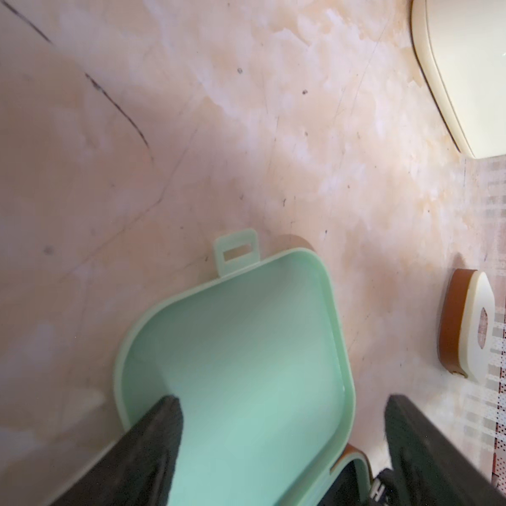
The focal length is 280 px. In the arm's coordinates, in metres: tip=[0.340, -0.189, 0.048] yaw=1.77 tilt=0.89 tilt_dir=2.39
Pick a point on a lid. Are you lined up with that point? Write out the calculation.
Lid: at (240, 346)
Where the gripper would land, going straight down: (228, 381)
Error right in the image ≈ 0.006 m
Error up in the image ≈ 0.012 m
Image right, in the arm's axes = (cos(yaw), sin(yaw)) = (cos(1.77), sin(1.77)) = (-0.198, 0.980)
Image up, in the arm's axes = (-sin(yaw), cos(yaw)) = (-0.980, -0.198)
Move = error right · image right + error up · image up = 0.006 · (-0.198, 0.980) + 0.012 · (-0.980, -0.198) = (-0.013, 0.004) m
New position = tip + move = (0.340, -0.189) + (-0.013, 0.004) = (0.327, -0.185) m
Length of the move = √((-0.013)² + 0.004²) = 0.014 m
Lined up (within 0.02 m)? 0.014 < 0.02, so yes
